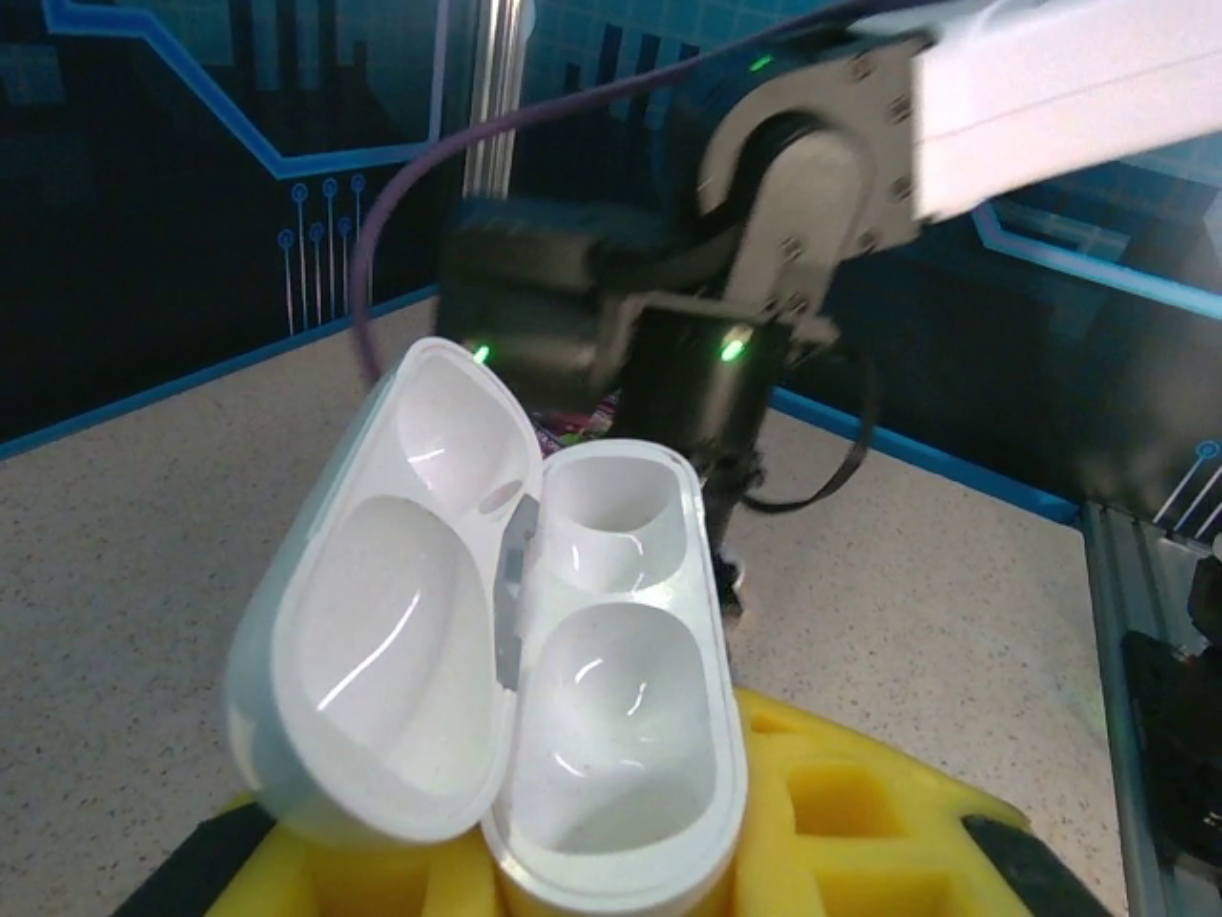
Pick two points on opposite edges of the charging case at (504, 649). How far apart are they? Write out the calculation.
True size ≈ 4.0 cm
Opposite edges: (285, 543), (746, 767)
Apparent size = √((746 - 285)² + (767 - 543)²) = 513 px
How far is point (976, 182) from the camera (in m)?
0.224
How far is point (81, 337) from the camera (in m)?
0.545
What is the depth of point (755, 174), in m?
0.205
